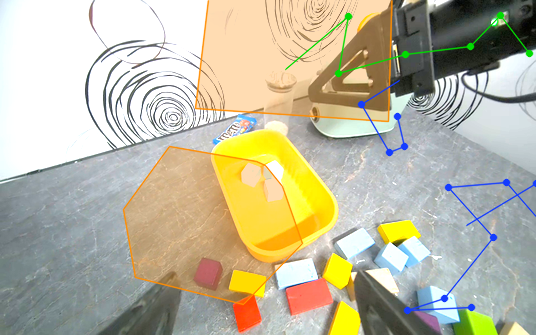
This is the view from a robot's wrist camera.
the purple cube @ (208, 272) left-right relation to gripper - left
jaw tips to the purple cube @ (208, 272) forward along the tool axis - 11.0 centimetres
